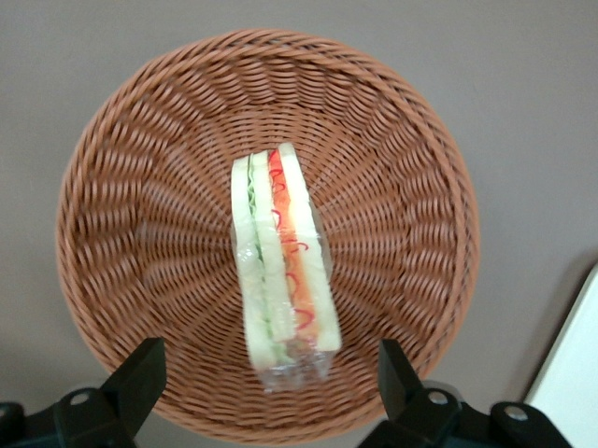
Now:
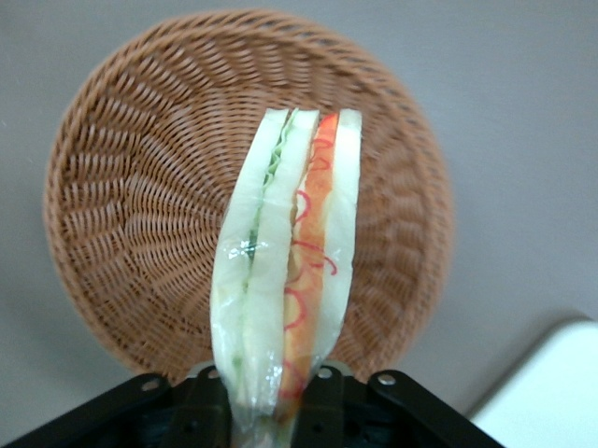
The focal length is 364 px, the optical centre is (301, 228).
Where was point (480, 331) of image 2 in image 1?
[519, 291]
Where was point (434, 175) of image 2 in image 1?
[441, 146]
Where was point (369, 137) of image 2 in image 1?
[366, 129]
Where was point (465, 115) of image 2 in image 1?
[447, 89]
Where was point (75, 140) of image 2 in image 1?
[80, 201]
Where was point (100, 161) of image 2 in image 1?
[107, 218]
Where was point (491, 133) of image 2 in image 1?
[475, 100]
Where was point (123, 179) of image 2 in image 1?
[132, 231]
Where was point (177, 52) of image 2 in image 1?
[165, 91]
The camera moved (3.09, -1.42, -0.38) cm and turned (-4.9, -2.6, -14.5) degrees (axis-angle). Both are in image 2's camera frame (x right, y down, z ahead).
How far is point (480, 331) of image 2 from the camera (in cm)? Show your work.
In image 1: (519, 291)
Lens distortion: small
Corrected for the turn = (519, 291) rotated by (4.9, 2.6, 14.5) degrees = (518, 316)
Parallax in x = 518 - 480 = 38 px
Pixels from centre = 518 - 301 = 217 px
Depth = (focal length * move right - pixels from centre * move ahead) / parallax = (364 * 3.09 - 217 * (-0.38)) / 38 = (1124.76 - (-82.46)) / 38 = 1207.22 / 38 = 31.8 cm
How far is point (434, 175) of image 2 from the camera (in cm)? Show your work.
In image 1: (441, 146)
Lens distortion: small
Corrected for the turn = (441, 146) rotated by (4.9, 2.6, 14.5) degrees = (484, 153)
Parallax in x = 484 - 434 = 50 px
Pixels from centre = 484 - 301 = 183 px
Depth = (focal length * move right - pixels from centre * move ahead) / parallax = (364 * 3.09 - 183 * (-0.38)) / 50 = (1124.76 - (-69.54)) / 50 = 1194.3 / 50 = 23.9 cm
